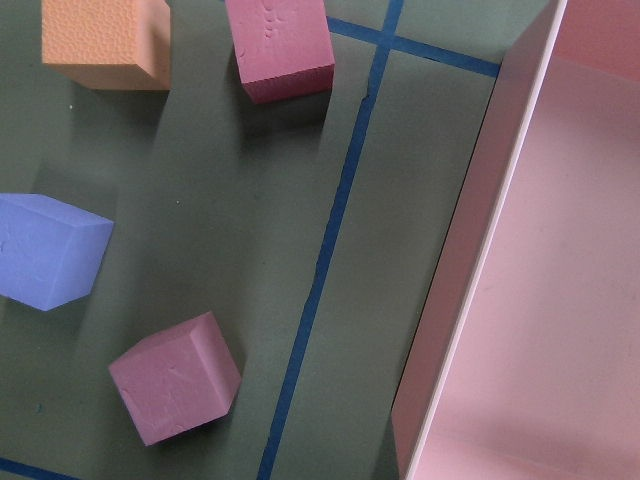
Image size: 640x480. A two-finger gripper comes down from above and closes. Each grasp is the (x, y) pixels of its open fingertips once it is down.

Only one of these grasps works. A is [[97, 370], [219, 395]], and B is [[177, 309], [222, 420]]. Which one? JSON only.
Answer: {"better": "B", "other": "finger_hits_object"}

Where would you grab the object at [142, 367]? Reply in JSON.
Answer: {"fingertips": [[167, 313], [195, 430]]}

